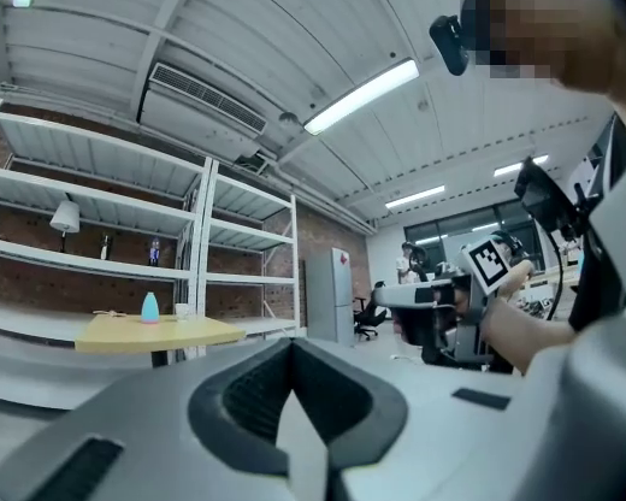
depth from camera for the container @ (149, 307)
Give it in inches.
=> The container @ (149, 307) lies at roughly 24.0 inches from the camera.
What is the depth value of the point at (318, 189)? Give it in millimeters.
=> The point at (318, 189) lies at roughly 3633 millimeters from the camera.
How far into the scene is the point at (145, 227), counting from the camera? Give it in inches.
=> Relative to the camera, the point at (145, 227) sits at a depth of 48.0 inches.
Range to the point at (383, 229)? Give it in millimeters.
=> In camera coordinates, the point at (383, 229) has a depth of 5284 millimeters.
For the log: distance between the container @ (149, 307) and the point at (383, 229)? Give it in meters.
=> Going straight from the container @ (149, 307) to the point at (383, 229) covers 5.531 meters.
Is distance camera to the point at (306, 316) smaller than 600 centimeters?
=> yes
